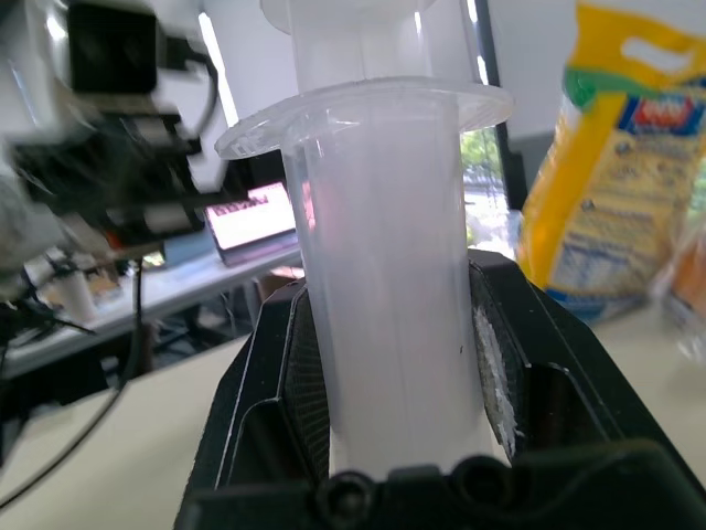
Q1. Looking at this photo, what's the depth of the spot at pixel 471,95? Report lengths in cm. No need to be exact.
A1. 8

Q2. Out of the spot at pixel 163,187 and the spot at pixel 506,346, which one is the farther away?
A2. spot at pixel 163,187

Q3. i need the depth for the spot at pixel 646,213
Report lengths in cm. No need to be exact.
A3. 30

Q4. Is the spot at pixel 340,436 nearer the camera than the spot at pixel 159,247 is? Answer yes or no.
A4. Yes.

Q5. The spot at pixel 291,103 — depth? Report lengths in cm. No need to be exact.
A5. 7

Q6. Quick check: how far is the spot at pixel 471,95 from the spot at pixel 646,213? Report lengths in cm. No need to be exact.
A6. 29

